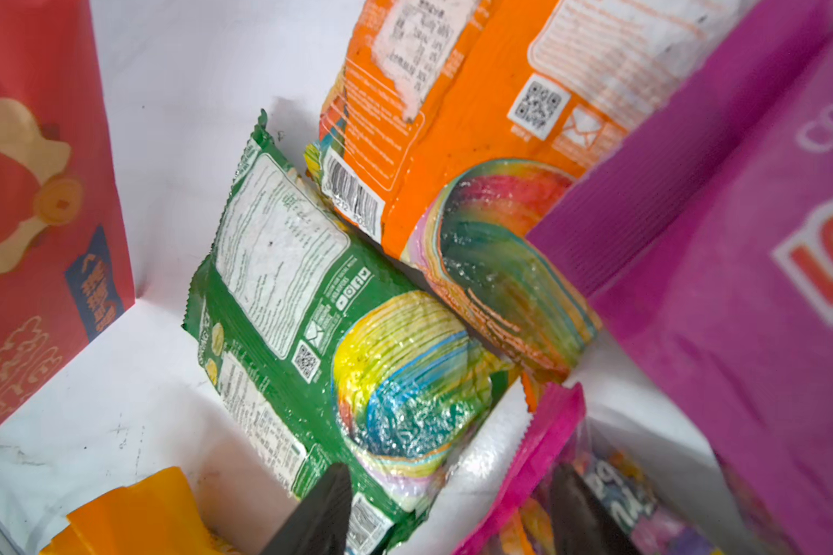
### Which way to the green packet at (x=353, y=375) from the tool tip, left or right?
Should be left.

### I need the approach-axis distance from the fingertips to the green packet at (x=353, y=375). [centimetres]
Approximately 4.0 centimetres.

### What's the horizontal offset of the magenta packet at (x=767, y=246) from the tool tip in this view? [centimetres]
Close to 4.9 centimetres right.

